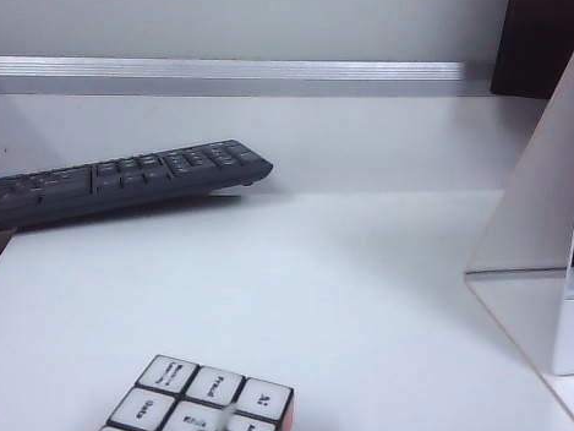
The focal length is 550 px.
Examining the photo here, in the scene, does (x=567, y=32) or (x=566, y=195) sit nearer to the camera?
(x=566, y=195)

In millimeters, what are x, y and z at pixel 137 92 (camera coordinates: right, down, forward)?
(-157, -129, 583)

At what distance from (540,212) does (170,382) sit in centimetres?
23.5

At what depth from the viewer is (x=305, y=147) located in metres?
0.627

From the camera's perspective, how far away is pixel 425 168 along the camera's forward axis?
0.650m

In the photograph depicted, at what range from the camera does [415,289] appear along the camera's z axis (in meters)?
0.383

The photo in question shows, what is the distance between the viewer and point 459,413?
10.91 inches

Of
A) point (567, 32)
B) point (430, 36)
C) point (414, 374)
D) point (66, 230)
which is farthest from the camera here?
point (430, 36)

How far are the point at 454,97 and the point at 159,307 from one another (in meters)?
0.423

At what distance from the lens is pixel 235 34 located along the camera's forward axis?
0.596 metres

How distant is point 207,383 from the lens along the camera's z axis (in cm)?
21.4

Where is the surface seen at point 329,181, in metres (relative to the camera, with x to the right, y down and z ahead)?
(0.050, -0.039, 0.646)

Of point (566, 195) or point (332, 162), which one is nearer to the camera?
point (566, 195)

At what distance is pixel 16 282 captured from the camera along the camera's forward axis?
0.365 m

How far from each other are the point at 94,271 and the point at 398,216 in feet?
0.869

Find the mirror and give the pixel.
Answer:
[555, 195]

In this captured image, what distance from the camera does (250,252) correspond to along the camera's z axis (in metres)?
0.420

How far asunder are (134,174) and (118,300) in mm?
179
